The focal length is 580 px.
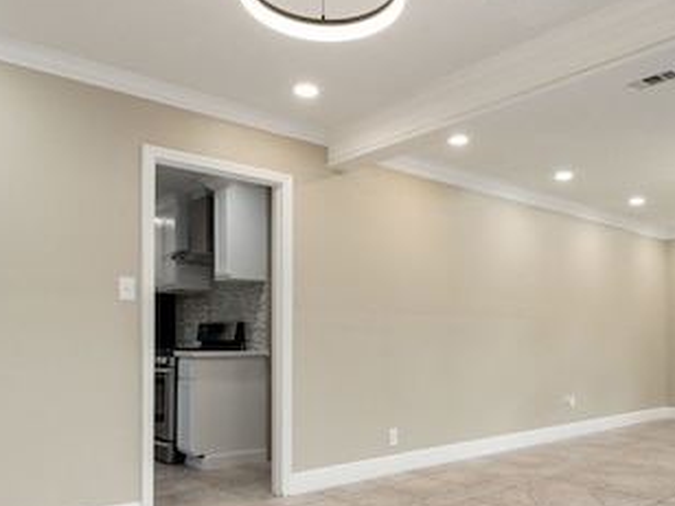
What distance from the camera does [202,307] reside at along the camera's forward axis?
6522mm

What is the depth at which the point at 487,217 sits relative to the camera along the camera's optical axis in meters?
5.65

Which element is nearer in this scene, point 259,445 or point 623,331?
point 259,445

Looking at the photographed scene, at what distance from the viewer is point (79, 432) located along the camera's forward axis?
10.7ft

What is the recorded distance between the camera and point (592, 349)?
6.59 m

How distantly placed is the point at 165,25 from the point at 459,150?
2.52m

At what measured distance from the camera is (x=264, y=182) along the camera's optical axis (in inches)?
168

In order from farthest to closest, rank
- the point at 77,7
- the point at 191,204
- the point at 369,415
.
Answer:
the point at 191,204
the point at 369,415
the point at 77,7

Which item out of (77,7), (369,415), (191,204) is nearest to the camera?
(77,7)

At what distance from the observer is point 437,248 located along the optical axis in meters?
5.16

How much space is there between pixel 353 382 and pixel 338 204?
1373mm

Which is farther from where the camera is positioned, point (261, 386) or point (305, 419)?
point (261, 386)

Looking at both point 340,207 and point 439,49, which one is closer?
point 439,49

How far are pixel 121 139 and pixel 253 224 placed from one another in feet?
6.14

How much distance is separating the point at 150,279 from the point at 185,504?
5.06 ft

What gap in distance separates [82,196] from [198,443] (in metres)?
2.39

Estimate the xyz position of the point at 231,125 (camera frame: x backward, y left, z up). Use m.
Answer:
(-4.11, 0.68, 0.81)

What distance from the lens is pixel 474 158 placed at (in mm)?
5068

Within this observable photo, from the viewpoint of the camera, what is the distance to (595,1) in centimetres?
274

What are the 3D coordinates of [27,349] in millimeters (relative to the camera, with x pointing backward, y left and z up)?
(-3180, 1602, -527)

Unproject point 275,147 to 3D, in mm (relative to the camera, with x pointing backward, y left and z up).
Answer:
(-4298, 412, 707)

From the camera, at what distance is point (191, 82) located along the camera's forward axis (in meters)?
3.75

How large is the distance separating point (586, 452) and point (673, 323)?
11.3ft
